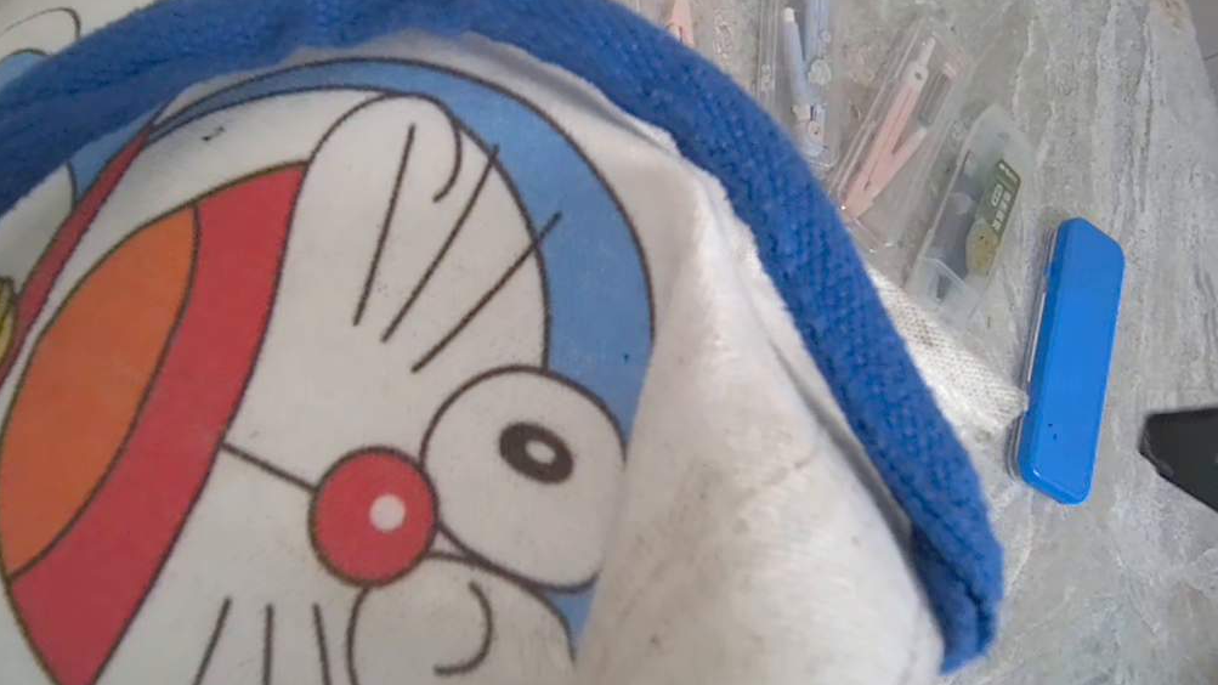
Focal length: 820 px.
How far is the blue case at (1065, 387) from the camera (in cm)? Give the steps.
Actual size ≈ 15.8 cm
Edges: (1048, 494), (1093, 225)
Apparent size = √((1093 − 1048)² + (494 − 225)²) = 273 px
Distance from the camera = focal length × actual size / apparent size = 820 × 15.8 / 273 = 47.5 cm
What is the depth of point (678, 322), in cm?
11.7
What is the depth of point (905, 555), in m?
0.101
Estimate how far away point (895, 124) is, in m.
0.456
